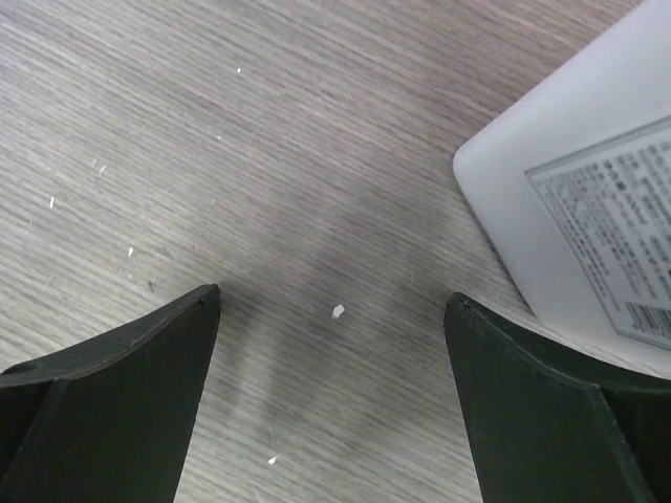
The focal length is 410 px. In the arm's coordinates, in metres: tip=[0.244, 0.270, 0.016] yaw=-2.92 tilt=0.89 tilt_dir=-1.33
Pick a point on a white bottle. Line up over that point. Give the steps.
White bottle: at (564, 180)
Going straight down, the gripper lands at: (329, 299)
Error right in the image ~ 0.054 m
Error up in the image ~ 0.033 m
Image right, in the arm's axes = (cos(yaw), sin(yaw)) = (cos(-2.92), sin(-2.92)) = (-0.976, -0.220)
Image up, in the arm's axes = (-sin(yaw), cos(yaw)) = (0.220, -0.976)
Move = error right * image right + error up * image up = 0.054 * (-0.976, -0.220) + 0.033 * (0.220, -0.976) = (-0.045, -0.044) m
Target = tip + move = (0.244, 0.270) + (-0.045, -0.044) = (0.199, 0.226) m
Length of the move = sqrt((-0.045)**2 + (-0.044)**2) = 0.063 m
Lined up already (within 0.02 m)? 0.063 >= 0.02, so no
